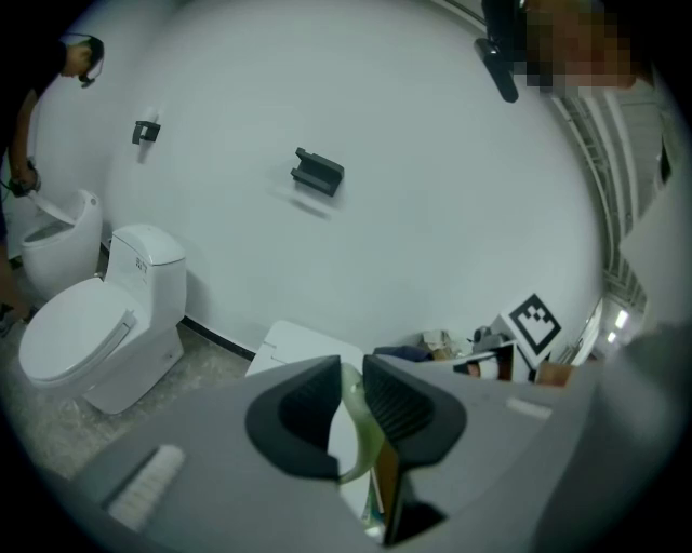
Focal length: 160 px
Need the closer of point (290, 267) and point (273, 364) to the camera.
point (273, 364)
What depth does the camera see point (318, 217) at?
roughly 0.605 meters
Distance of point (290, 267) relative to point (318, 217)?
roughly 0.240 meters
Point (366, 227) — depth?
roughly 0.618 meters
Which object has the greater depth, point (260, 358) or point (363, 328)?
point (363, 328)
I need the actual distance from point (363, 328) to point (366, 227), not the on-screen one.
roughly 0.480 meters
Let me check the distance from point (273, 364) to point (260, 358).
roughly 0.046 meters
Estimate the camera's range to point (362, 147).
roughly 0.512 meters
